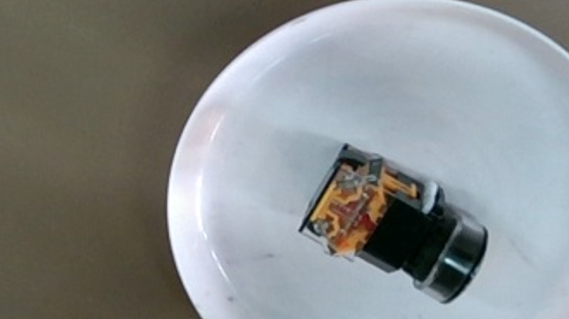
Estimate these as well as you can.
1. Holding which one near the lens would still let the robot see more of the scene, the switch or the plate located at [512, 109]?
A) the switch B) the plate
A
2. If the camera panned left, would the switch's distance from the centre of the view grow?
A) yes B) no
A
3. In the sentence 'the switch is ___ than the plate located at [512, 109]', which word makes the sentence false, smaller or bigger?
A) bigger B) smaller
A
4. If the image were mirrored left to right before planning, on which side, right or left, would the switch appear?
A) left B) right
A
